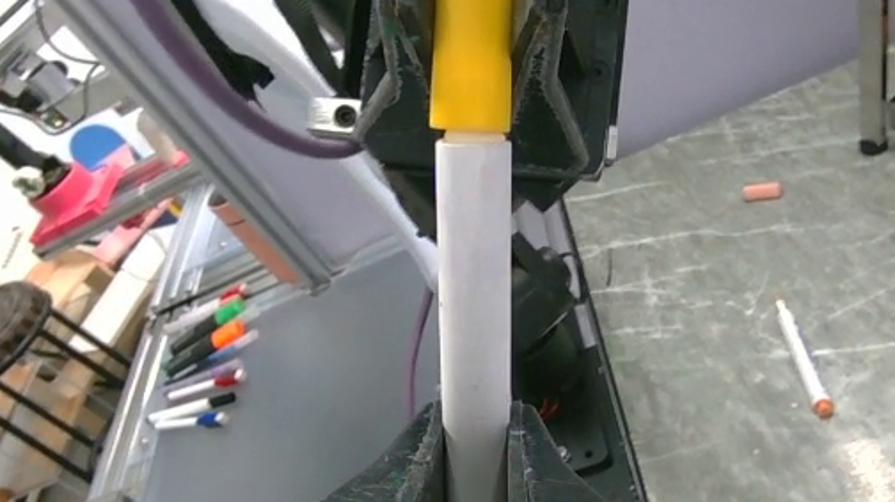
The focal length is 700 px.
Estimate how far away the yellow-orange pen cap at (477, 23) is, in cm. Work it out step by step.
True size ≈ 1.0 cm
Opposite edges: (436, 22), (510, 24)
Size in pixels = sqrt((510 - 436)^2 + (24 - 22)^2) = 74 px
Distance from the camera = focal length * true size / size in pixels = 700 * 1.0 / 74 = 9.5 cm
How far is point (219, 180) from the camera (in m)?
0.72
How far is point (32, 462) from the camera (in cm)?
190.0
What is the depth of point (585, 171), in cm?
16.5
